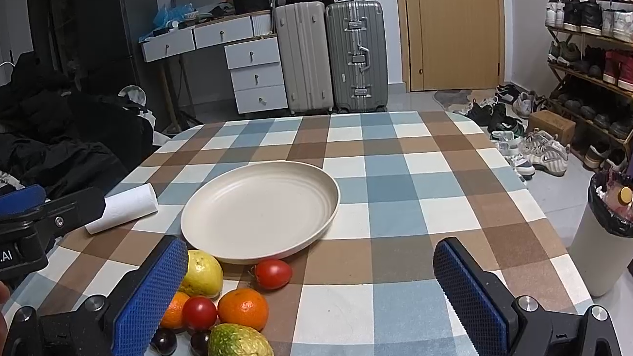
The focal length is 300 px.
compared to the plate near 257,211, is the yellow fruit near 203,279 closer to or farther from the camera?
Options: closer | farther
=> closer
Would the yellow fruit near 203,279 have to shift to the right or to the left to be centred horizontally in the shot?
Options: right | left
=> right
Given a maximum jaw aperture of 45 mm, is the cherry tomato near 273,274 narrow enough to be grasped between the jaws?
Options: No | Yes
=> Yes
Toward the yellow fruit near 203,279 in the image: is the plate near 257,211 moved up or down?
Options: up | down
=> down
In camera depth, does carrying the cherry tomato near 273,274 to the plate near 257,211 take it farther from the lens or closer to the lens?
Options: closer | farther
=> farther
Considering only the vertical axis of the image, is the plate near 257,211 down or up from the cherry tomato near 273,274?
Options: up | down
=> up
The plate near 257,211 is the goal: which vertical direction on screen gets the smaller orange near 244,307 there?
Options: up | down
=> up
